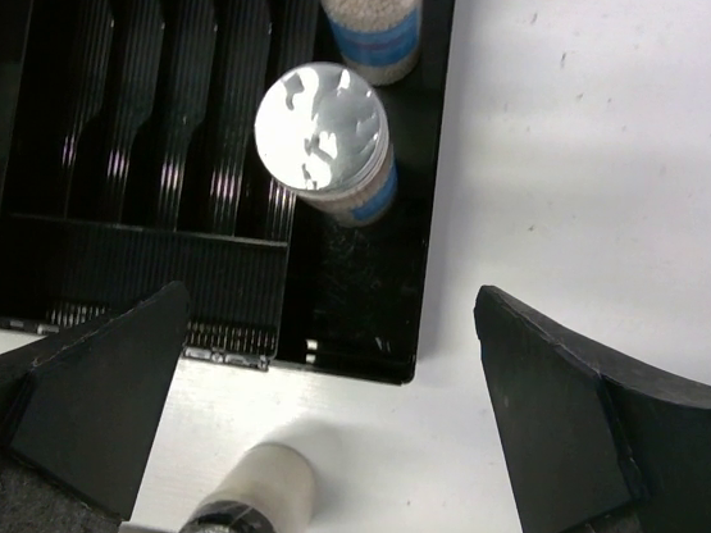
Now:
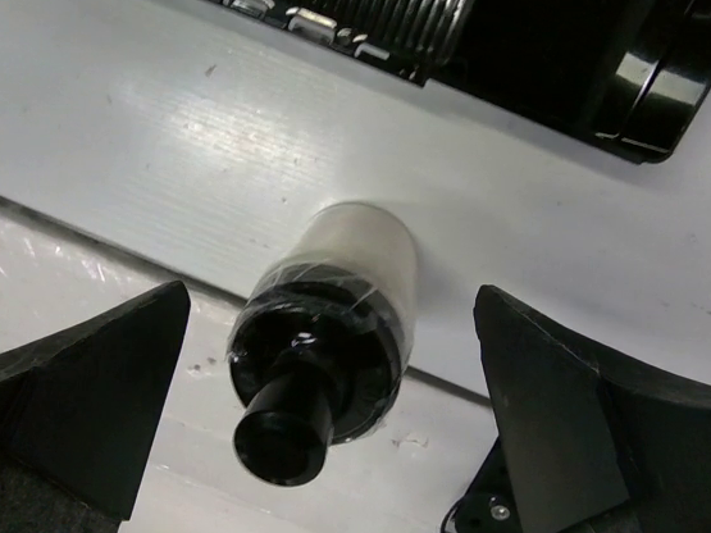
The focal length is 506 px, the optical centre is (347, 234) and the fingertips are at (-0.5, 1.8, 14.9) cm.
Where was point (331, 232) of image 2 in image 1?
[239, 473]
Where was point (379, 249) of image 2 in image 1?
[271, 480]
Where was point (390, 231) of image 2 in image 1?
[284, 462]
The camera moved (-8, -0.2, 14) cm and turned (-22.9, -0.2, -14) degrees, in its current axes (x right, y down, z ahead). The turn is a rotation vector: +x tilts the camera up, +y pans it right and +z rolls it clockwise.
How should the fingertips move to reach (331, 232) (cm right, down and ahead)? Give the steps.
In image 1: (239, 473)
Lens distortion: small
Corrected for the turn = (239, 473) rotated by (22.9, 0.2, 14) degrees = (224, 228)
Shift in x = 224 - 331 = -107 px
Pixels from centre = 224 - 347 = -123 px
Depth = (focal length · move right - pixels from centre · move ahead) / shift = (506 · (-8) - (-123) · 14) / (-107) = (-4048 - (-1722)) / (-107) = -2326 / (-107) = 21.7 cm
Right of the camera = (x - centre x) · depth / focal length = (331 - 347) · 21.7 / 506 = -0.7 cm
Down from the camera = (y - centre y) · depth / focal length = (232 - 234) · 21.7 / 506 = -0.1 cm
Offset = (right, down, depth) - fingertips = (-0.7, -0.1, 21.7) - (-0.5, 1.8, 14.9) = (-0.2, -1.9, 6.8) cm
Between the fingers? no
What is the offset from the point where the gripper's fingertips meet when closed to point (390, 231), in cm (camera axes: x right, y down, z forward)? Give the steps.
In image 1: (284, 462)
Lens distortion: small
Corrected for the turn = (284, 462) rotated by (22.9, 0.2, 14) degrees = (266, 228)
Shift in x = 266 - 390 = -124 px
Pixels from centre = 266 - 347 = -81 px
Depth = (focal length · move right - pixels from centre · move ahead) / shift = (506 · (-8) - (-81) · 14) / (-124) = (-4048 - (-1134)) / (-124) = -2914 / (-124) = 23.5 cm
Right of the camera = (x - centre x) · depth / focal length = (390 - 347) · 23.5 / 506 = 2.0 cm
Down from the camera = (y - centre y) · depth / focal length = (231 - 234) · 23.5 / 506 = -0.1 cm
Offset = (right, down, depth) - fingertips = (2.0, -0.1, 23.5) - (-0.5, 1.8, 14.9) = (2.5, -1.9, 8.6) cm
Between the fingers? no
